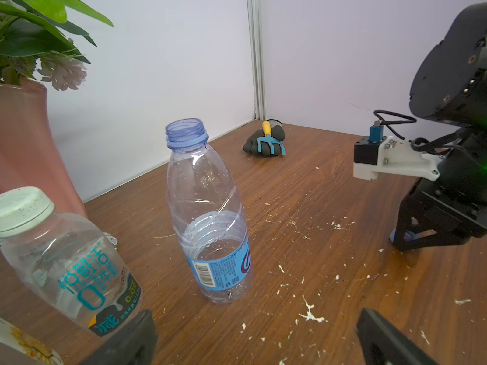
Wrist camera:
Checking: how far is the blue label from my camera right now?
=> 20.9 cm
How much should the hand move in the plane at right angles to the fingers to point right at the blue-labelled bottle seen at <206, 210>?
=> Left: 3.9 cm and up: 0.1 cm
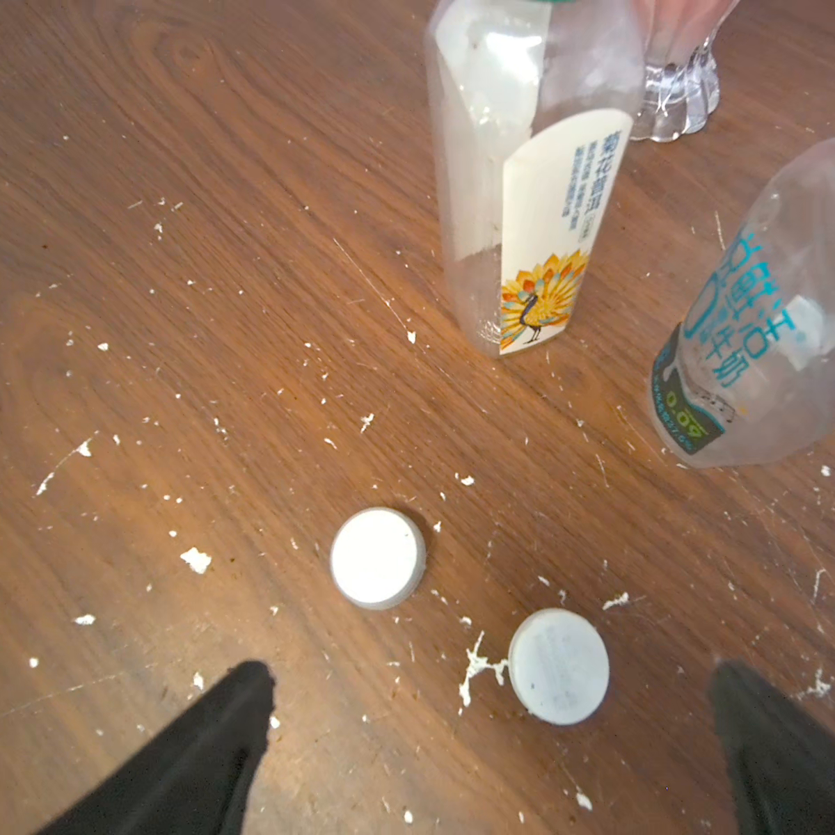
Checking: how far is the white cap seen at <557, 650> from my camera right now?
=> 19.5 cm
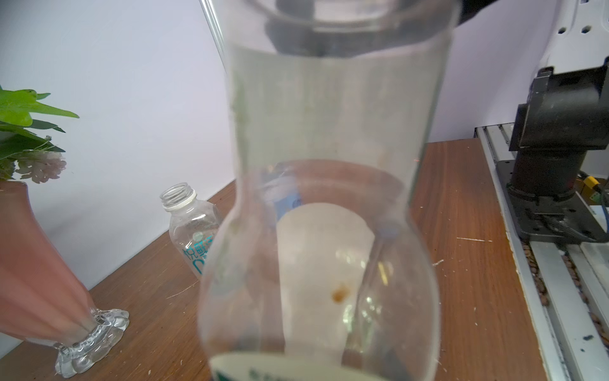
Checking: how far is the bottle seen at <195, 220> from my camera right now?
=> 27.1 cm
